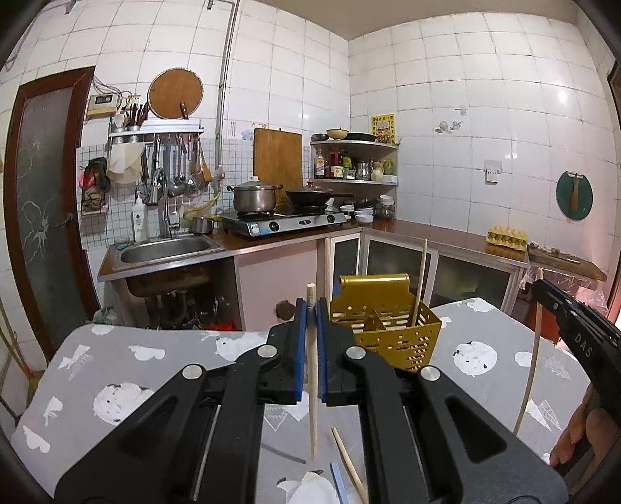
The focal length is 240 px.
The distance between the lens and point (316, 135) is 1.877 meters.
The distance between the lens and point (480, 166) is 1.375 meters.
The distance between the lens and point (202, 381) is 0.058 meters.
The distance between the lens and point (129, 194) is 1.084 meters.
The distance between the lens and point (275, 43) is 1.427 meters.
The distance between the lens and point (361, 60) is 1.882 meters.
